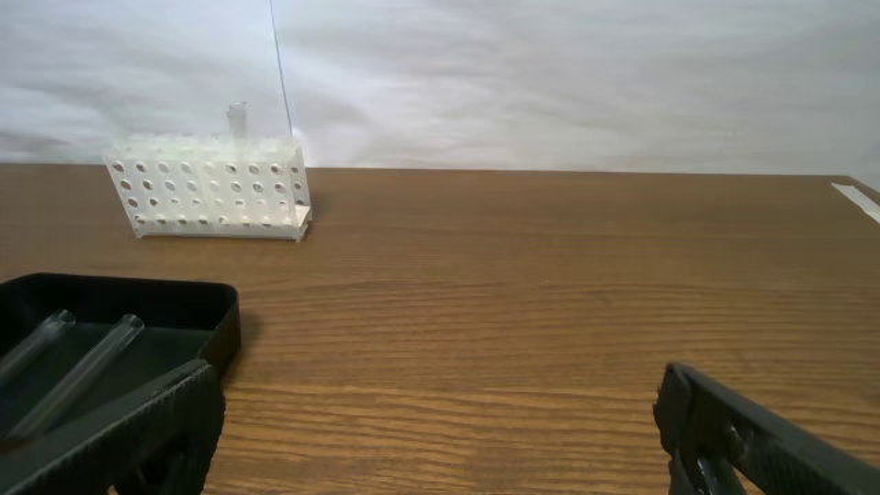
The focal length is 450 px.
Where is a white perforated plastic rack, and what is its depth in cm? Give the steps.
Position in the image: (202, 186)
Edges: (115, 185), (306, 189)
Size in the image = √((306 - 115)² + (189 - 185)²) = 191 px
Physical size ≈ 18.8 cm
Depth = focal length · physical size / size in the image = 450 · 18.8 / 191 = 44.3 cm
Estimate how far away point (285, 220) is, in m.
0.461
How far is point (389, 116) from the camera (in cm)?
58.6
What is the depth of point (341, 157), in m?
0.618
